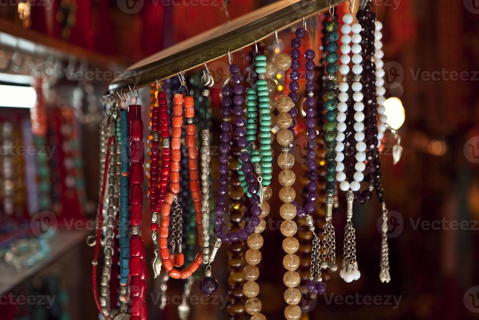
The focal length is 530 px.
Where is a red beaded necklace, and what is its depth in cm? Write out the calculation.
Location: (174, 181)
Endpoints: (173, 277), (176, 94)
Size in pixels = sqrt((176 - 173)**2 + (277 - 94)**2) = 183 px
Real size ~ 22.0 cm
Distance from the camera = focal length * real size / size in pixels = 530 * 22.0 / 183 = 63.7 cm
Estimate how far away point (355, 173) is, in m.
0.65
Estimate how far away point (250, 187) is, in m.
0.63
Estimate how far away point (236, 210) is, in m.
0.68
